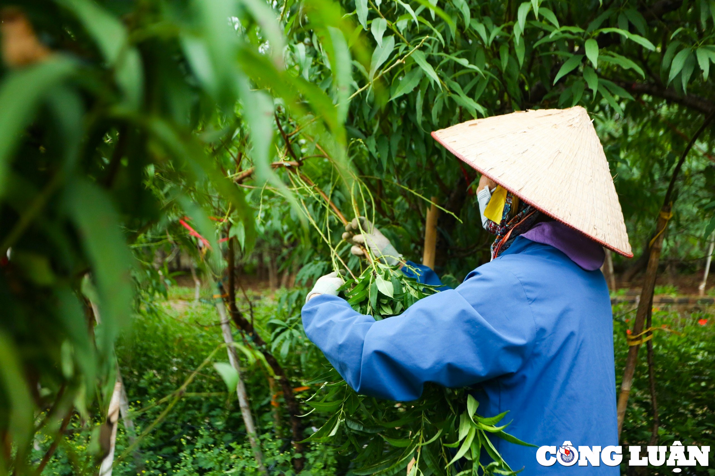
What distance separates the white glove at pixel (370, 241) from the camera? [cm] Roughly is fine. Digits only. 135
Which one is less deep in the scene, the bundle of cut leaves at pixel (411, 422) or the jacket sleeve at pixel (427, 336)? jacket sleeve
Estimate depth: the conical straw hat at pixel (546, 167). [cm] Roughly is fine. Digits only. 106
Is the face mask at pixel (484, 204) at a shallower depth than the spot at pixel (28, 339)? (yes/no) No
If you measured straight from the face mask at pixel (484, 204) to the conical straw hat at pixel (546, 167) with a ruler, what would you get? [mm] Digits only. 229
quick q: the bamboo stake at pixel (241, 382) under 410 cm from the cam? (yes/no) Yes
